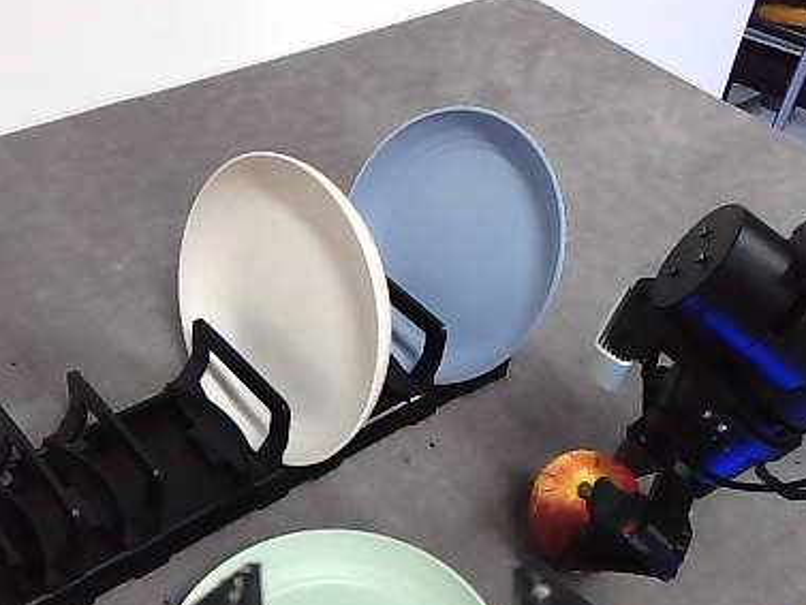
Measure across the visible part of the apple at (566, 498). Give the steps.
Physical size ≈ 7.0 cm
Opposite edges: (530, 530), (613, 458)
Size in the image = √((613 − 530)² + (530 − 458)²) = 110 px
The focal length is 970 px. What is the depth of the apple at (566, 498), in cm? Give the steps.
Distance = focal length × physical size / size in the image = 970 × 7.0 / 110 = 61.7 cm
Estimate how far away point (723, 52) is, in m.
1.708
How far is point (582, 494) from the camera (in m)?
0.593
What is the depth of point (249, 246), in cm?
65.0
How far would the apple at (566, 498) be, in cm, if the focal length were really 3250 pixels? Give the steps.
Distance = focal length × physical size / size in the image = 3250 × 7.0 / 110 = 206.8 cm
